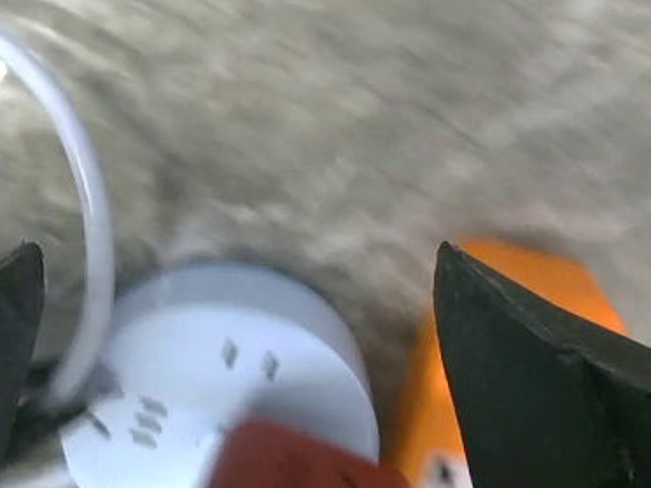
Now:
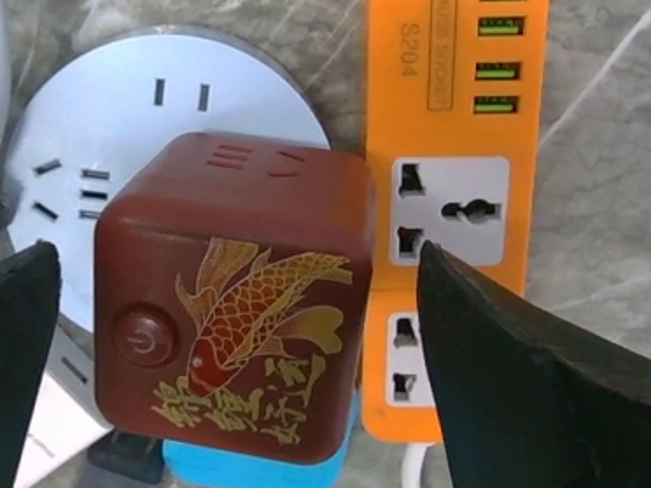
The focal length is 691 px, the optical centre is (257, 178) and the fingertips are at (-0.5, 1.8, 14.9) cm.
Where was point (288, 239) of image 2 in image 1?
out of view
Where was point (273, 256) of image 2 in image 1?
out of view
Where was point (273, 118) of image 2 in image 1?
[333, 399]
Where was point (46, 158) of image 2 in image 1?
[114, 384]
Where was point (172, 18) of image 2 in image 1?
[257, 259]
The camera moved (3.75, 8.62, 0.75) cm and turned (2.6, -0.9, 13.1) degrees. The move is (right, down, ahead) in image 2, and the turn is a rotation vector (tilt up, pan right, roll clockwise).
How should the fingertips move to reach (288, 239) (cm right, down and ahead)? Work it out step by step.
Same point in image 1: out of view, so can't triangulate
Depth by eye: about 13.2 cm
Right of the camera = (x - centre x) * depth / focal length = (288 - 257) * 13.2 / 691 = 0.6 cm
Down from the camera = (y - centre y) * depth / focal length = (239 - 178) * 13.2 / 691 = 1.2 cm
From the fingertips = (right, down, depth) - fingertips = (0.6, 1.2, 13.2) - (-0.5, 1.8, 14.9) = (1.1, -0.6, -1.7) cm
Between the fingers? maybe
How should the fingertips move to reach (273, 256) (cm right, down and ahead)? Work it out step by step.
Same point in image 1: out of view, so can't triangulate
Depth by eye: about 13.2 cm
Right of the camera = (x - centre x) * depth / focal length = (273 - 257) * 13.2 / 691 = 0.3 cm
Down from the camera = (y - centre y) * depth / focal length = (256 - 178) * 13.2 / 691 = 1.5 cm
From the fingertips = (right, down, depth) - fingertips = (0.3, 1.5, 13.2) - (-0.5, 1.8, 14.9) = (0.8, -0.3, -1.7) cm
Between the fingers? maybe
